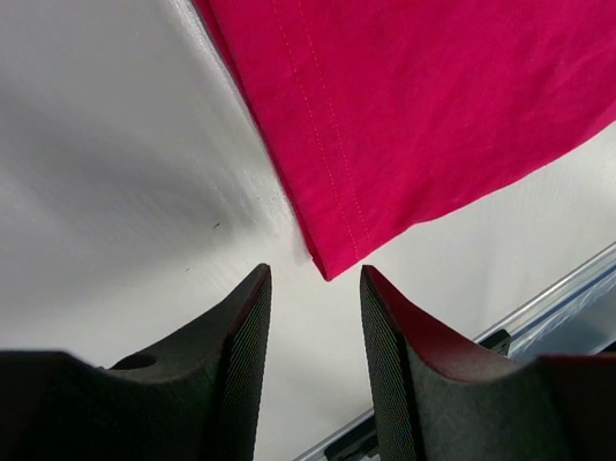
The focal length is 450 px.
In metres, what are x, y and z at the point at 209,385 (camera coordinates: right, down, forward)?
(-0.014, 0.022, 0.065)

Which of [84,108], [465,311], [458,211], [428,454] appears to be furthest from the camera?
[465,311]

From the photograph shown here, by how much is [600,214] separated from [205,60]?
0.331 m

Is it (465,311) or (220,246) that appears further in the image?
(465,311)

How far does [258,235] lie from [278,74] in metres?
0.064

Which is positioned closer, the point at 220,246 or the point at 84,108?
the point at 84,108

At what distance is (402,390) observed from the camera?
7.3 centimetres

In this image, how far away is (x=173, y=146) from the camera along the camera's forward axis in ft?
0.399

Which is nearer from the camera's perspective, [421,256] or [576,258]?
[421,256]

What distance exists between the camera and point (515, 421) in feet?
0.127

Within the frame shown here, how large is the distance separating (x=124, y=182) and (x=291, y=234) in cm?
6.7

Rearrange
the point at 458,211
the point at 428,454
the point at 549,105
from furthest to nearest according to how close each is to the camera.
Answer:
the point at 458,211 → the point at 549,105 → the point at 428,454

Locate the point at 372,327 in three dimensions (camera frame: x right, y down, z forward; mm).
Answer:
(16, 25, 114)

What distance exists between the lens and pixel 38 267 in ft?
0.422

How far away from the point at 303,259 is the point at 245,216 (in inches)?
1.68

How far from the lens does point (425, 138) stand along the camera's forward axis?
0.162 meters

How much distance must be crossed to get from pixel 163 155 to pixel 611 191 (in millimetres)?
315

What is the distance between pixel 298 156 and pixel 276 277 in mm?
63

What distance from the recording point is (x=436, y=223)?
0.218 m

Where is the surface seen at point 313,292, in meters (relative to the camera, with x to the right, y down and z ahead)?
(0.002, 0.028, 0.208)

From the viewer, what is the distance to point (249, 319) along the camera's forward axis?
0.100 m

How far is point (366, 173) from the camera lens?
160 mm

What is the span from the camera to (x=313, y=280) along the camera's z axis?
0.661ft
